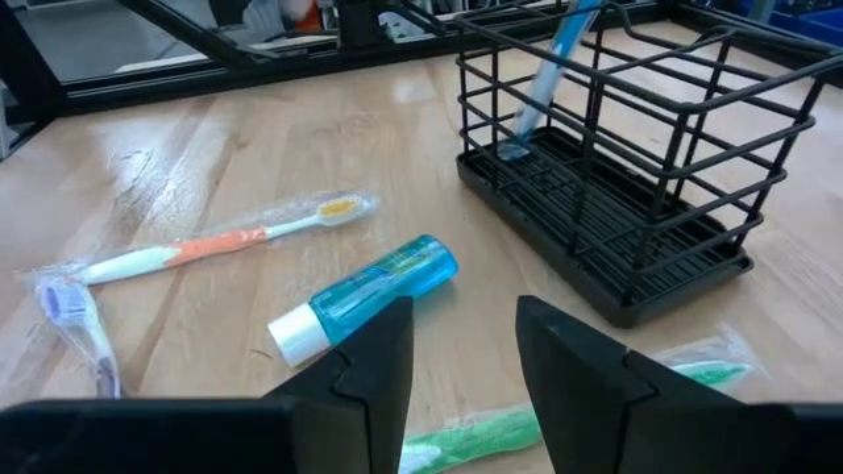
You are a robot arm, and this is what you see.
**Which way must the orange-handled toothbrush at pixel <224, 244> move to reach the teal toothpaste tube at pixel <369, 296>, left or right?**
right

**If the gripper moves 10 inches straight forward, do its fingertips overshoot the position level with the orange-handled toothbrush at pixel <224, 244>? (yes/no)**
yes

